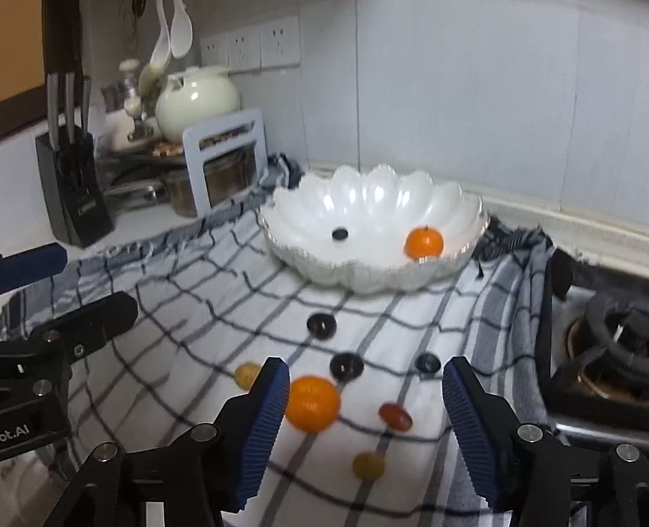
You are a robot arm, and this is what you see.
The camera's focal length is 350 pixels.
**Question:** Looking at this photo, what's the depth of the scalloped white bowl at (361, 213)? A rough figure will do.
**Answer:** roughly 0.52 m

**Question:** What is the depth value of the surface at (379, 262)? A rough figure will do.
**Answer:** roughly 0.43 m

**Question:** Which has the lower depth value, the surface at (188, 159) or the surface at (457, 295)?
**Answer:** the surface at (457, 295)

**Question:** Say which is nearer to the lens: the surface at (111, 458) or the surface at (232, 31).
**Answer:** the surface at (111, 458)

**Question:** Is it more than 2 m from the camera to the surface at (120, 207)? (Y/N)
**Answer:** N

